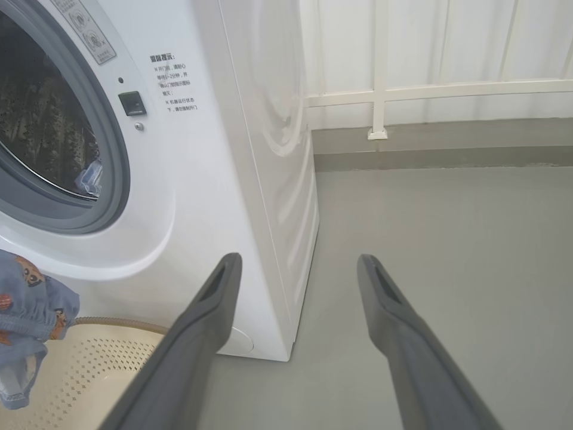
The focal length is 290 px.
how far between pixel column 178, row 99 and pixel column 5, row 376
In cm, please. 34.0 centimetres
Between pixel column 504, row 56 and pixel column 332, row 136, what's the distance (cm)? 62.0 centimetres
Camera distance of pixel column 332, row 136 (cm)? 123.7 centimetres
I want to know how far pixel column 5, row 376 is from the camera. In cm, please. 28.9 centimetres
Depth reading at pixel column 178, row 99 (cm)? 26.5 centimetres
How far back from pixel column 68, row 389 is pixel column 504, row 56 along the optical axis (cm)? 45.9 centimetres
